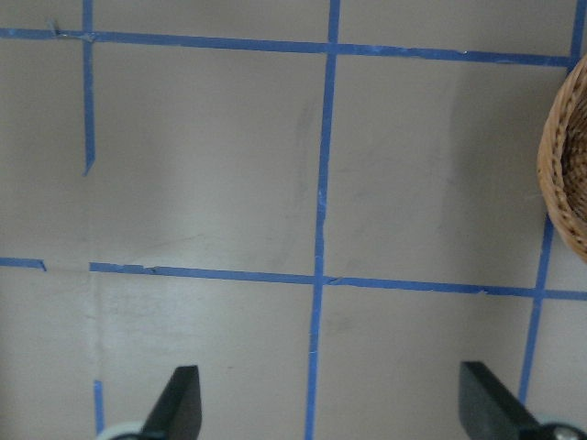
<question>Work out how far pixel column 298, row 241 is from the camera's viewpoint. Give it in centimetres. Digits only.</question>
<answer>45.2</answer>
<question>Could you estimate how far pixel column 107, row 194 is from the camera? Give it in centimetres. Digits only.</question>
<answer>44.9</answer>
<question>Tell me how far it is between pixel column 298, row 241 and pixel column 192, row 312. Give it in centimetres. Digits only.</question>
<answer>14.2</answer>
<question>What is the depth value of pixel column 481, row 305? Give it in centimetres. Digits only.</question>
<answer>46.0</answer>
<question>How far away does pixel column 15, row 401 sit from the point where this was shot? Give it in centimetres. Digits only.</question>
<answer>49.9</answer>
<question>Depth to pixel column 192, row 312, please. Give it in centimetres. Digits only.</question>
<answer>47.1</answer>
